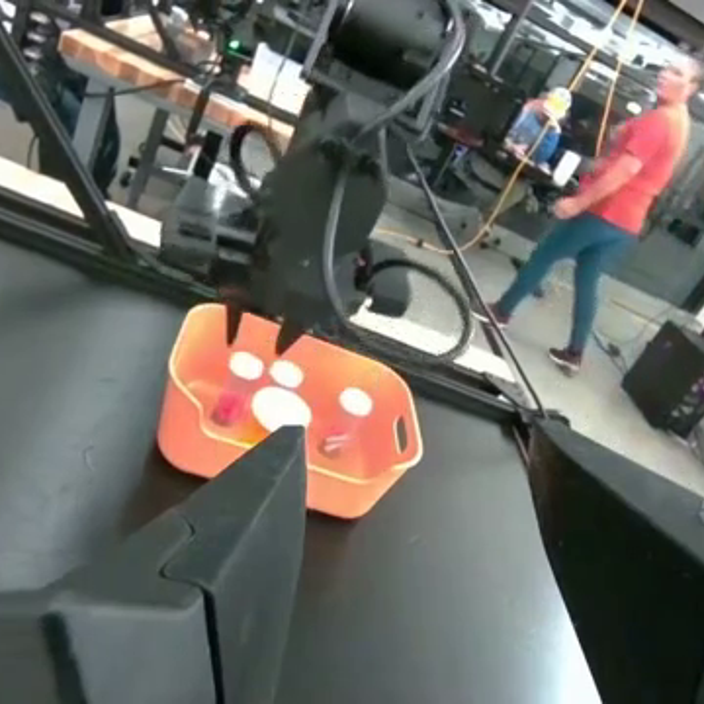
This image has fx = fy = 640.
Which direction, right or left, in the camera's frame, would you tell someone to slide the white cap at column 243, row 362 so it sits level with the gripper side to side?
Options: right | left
right
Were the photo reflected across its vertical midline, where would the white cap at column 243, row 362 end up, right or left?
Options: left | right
right
